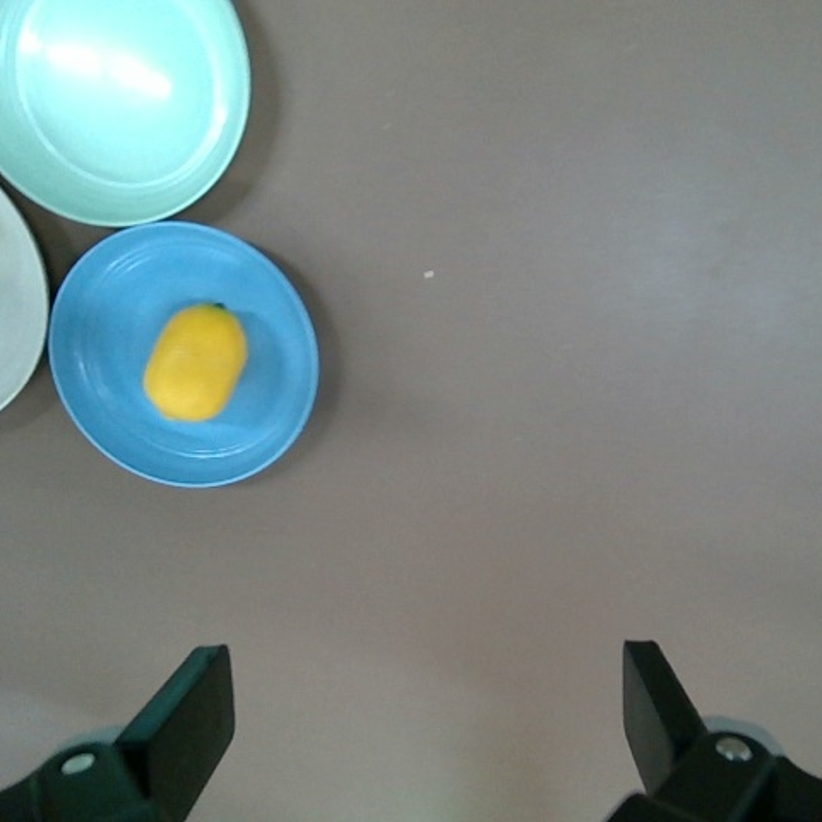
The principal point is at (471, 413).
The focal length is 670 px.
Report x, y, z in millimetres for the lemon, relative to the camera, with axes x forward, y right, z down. [447, -187, -36]
